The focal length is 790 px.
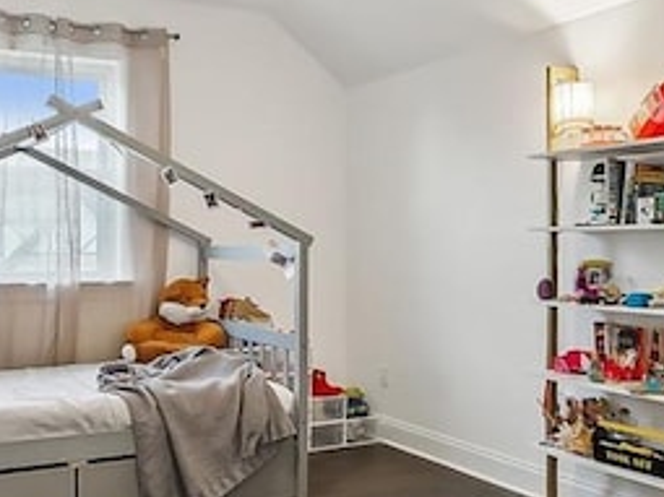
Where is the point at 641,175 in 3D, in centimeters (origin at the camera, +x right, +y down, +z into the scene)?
(117, -28, 333)

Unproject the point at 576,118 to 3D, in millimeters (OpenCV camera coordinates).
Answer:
(961, -526, 3450)

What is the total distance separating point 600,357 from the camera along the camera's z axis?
11.2 ft

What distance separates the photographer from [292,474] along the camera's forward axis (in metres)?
3.52

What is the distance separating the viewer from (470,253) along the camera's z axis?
4.24 meters

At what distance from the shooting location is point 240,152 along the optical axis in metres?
4.64

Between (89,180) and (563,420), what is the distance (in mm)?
2481

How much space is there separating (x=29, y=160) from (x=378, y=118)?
2048 millimetres

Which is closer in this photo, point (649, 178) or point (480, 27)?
point (649, 178)

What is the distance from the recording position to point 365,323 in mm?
4889

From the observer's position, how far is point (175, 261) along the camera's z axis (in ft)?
14.4

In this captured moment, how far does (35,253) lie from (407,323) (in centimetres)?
209

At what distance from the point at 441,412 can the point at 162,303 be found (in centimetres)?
159

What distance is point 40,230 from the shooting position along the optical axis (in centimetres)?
387

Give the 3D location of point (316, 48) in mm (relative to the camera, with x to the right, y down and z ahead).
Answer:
(-121, -1200, 4833)

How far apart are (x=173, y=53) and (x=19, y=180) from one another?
1.16 metres

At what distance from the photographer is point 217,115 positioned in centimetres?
456

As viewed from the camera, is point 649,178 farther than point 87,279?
No

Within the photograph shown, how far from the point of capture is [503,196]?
4.06 m

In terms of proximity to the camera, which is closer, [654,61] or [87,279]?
[654,61]

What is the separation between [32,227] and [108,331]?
0.68m
